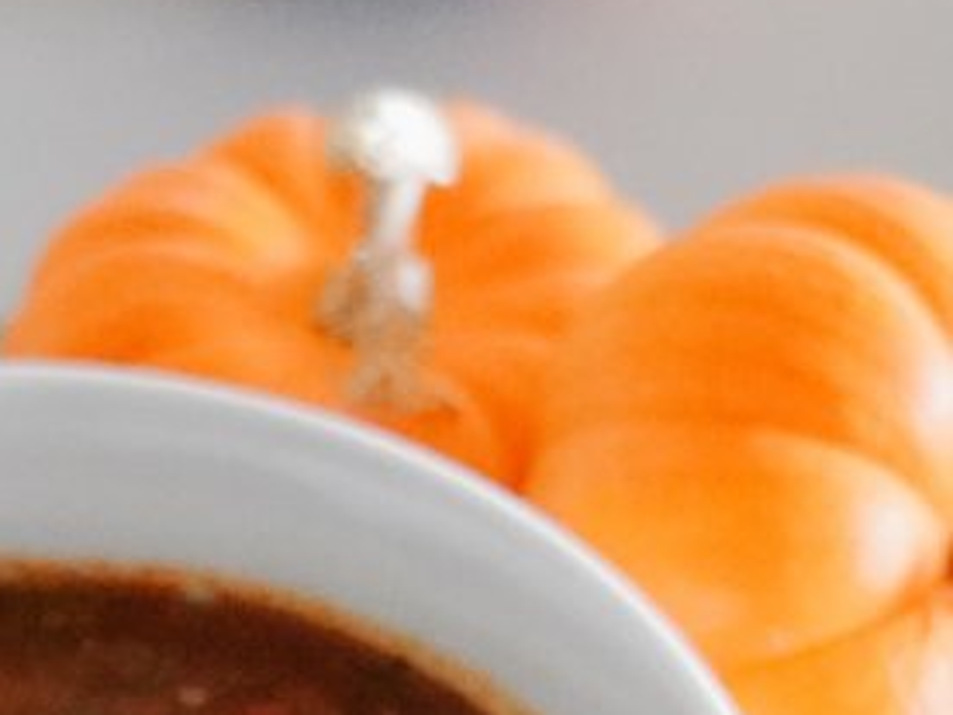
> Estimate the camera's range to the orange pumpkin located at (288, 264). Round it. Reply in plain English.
50 cm or so.
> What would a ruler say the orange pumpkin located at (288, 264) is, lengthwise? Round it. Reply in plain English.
7 cm or so.
